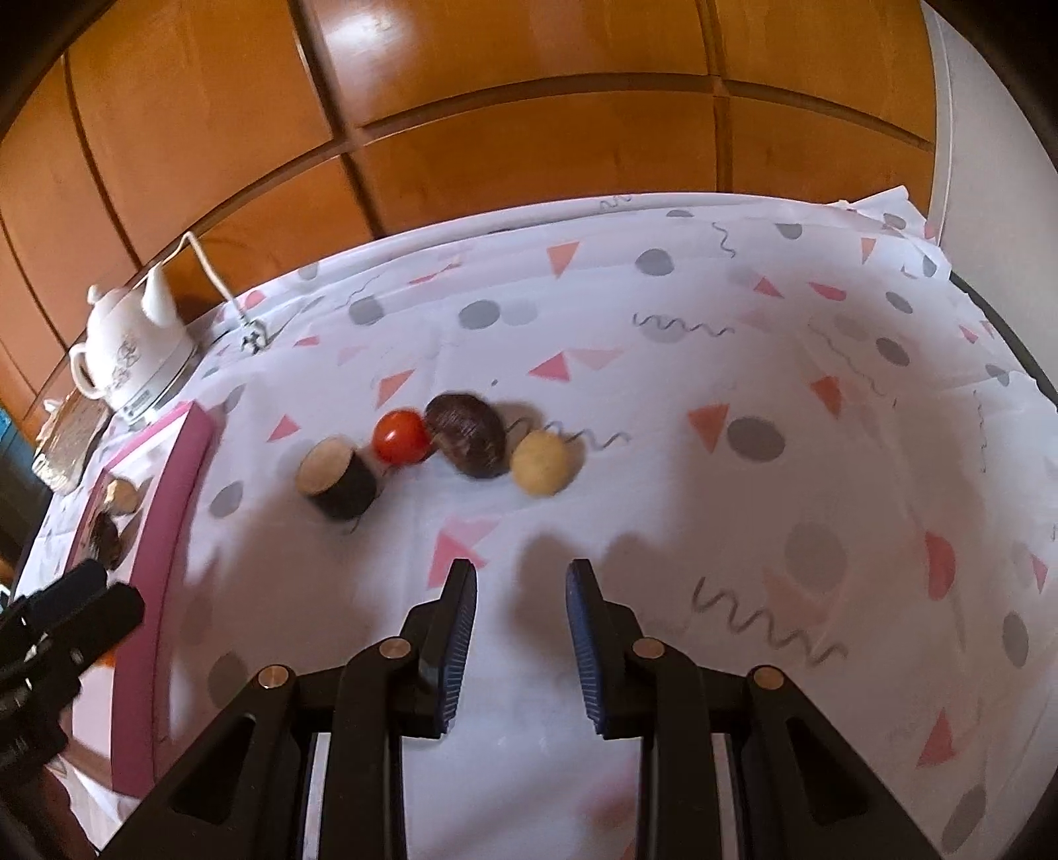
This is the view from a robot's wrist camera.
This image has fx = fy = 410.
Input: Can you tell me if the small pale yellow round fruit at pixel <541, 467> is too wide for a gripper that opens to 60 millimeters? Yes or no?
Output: no
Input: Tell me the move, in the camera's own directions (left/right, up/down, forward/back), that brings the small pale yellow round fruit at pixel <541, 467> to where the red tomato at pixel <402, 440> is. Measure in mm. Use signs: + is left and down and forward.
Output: [66, -13, 24]
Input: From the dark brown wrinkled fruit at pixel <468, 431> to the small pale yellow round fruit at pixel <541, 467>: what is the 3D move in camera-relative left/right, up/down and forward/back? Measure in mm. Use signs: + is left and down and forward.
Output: [-30, 15, -2]
